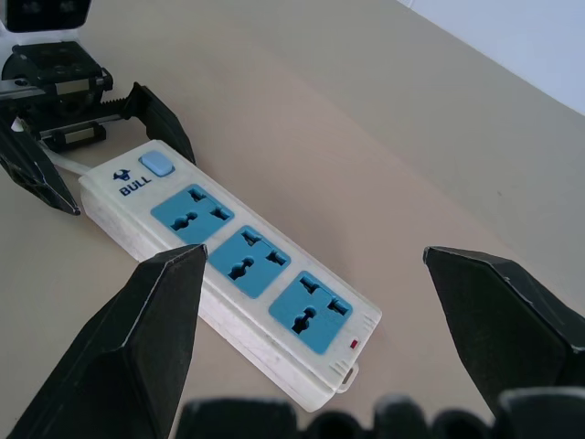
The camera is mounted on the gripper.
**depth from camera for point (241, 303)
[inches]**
7.1 inches.

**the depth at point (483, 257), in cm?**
8.1 centimeters.

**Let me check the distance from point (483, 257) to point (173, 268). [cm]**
6.9 centimeters.

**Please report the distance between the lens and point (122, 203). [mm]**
193 millimeters.

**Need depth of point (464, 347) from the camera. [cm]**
8.4 centimeters.

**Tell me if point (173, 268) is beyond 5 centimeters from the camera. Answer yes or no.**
Yes.

